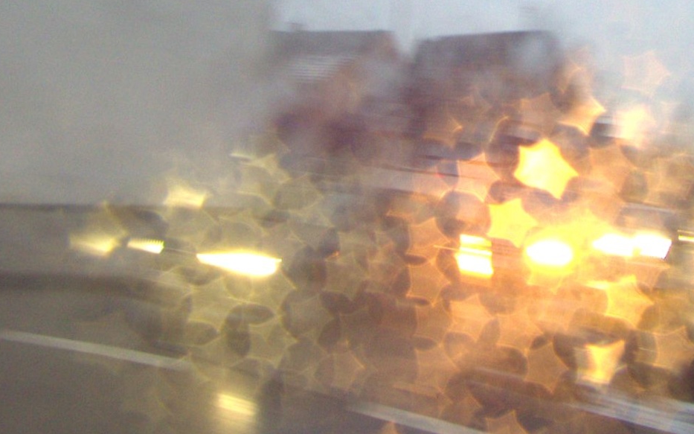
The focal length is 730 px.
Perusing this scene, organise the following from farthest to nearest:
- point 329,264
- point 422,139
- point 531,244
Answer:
point 422,139
point 531,244
point 329,264

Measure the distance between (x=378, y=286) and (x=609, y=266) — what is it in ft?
23.7

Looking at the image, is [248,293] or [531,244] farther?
[531,244]

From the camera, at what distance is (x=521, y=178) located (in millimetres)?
31244

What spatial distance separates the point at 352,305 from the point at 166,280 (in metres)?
1.71

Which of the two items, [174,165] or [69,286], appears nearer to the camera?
[69,286]

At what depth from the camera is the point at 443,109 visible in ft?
112

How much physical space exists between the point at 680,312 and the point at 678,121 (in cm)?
3375

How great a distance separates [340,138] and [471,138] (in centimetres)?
946

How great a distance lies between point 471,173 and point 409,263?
2406 cm

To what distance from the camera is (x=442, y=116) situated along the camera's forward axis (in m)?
33.9

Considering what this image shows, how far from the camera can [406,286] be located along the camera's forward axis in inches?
307

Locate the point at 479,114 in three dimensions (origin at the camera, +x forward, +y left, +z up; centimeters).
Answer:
(3236, -594, 445)

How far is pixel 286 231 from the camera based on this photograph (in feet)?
22.0

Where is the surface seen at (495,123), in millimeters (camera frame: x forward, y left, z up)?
(31093, -6430, 3901)

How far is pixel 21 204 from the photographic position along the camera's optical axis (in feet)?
43.3

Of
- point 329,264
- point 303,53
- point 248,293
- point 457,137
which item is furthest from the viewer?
point 303,53

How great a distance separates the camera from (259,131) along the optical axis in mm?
17214

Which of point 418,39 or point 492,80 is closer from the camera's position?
point 492,80

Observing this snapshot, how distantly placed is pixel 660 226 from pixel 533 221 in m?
8.34

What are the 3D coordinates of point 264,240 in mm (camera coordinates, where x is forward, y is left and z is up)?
(6520, 682, -190)

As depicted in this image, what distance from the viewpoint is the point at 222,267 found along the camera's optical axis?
6447 mm

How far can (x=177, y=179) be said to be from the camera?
15.7 m
